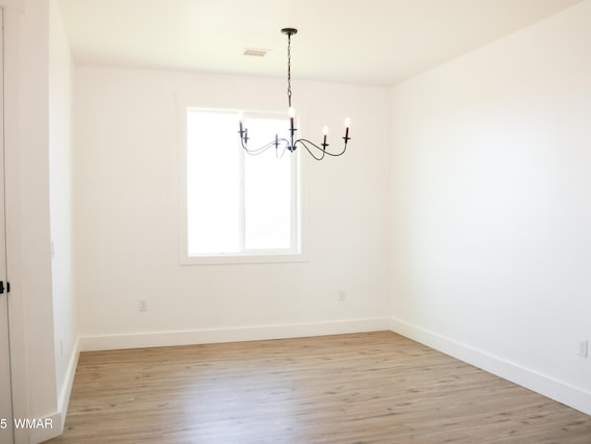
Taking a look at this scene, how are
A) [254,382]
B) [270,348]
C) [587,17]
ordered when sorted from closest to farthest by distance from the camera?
[587,17], [254,382], [270,348]

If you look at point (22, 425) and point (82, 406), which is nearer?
point (22, 425)

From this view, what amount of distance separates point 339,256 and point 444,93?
2.08 meters

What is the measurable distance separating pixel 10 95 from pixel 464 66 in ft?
12.1

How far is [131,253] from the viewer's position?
5.18m

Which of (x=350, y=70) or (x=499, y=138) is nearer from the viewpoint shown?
(x=499, y=138)

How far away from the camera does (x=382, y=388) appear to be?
3965 mm

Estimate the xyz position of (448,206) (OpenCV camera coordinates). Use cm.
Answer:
(148, -15, 493)

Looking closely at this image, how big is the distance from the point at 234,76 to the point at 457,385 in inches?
146

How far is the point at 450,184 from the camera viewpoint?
489cm

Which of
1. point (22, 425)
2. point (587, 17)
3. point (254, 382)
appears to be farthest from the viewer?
point (254, 382)

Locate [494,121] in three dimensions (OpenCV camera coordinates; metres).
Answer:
(1.70, -0.86, 4.31)

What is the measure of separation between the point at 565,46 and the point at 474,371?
105 inches

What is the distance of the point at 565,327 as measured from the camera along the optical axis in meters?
3.63

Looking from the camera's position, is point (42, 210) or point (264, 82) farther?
point (264, 82)

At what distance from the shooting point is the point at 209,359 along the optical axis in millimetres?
4775

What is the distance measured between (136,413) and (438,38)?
12.1 feet

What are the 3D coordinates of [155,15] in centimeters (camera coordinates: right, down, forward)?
(-102, -150, 371)

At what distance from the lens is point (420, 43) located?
4.34m

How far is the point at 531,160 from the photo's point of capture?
3.93 meters

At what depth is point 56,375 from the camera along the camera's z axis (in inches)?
123

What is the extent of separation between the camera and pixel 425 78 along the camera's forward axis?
17.3ft

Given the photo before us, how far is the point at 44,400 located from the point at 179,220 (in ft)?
8.29
